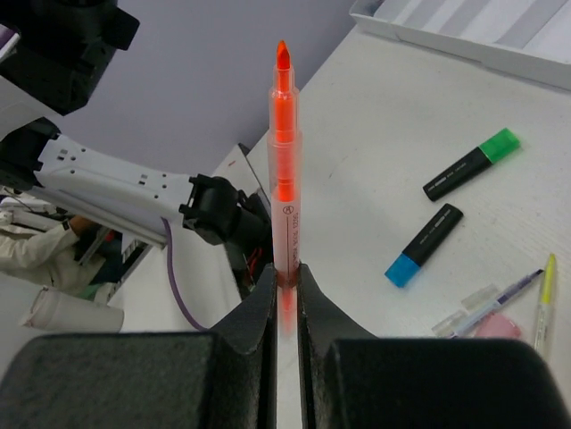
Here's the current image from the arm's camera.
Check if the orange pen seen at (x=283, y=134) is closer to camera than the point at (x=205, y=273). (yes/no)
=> Yes
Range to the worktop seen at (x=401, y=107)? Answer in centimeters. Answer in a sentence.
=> From the lens, the worktop seen at (x=401, y=107) is about 50.5 centimeters away.
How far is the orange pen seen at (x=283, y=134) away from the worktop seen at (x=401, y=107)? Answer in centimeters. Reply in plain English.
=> Straight-line distance, the orange pen seen at (x=283, y=134) to the worktop seen at (x=401, y=107): 46.0 centimeters.
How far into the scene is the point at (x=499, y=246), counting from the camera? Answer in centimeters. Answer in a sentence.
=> The distance from the camera to the point at (x=499, y=246) is 33.5 centimeters.
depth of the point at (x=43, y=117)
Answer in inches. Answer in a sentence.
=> From the viewpoint of this photo, the point at (x=43, y=117) is 17.4 inches away.
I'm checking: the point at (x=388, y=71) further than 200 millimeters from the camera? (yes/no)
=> Yes
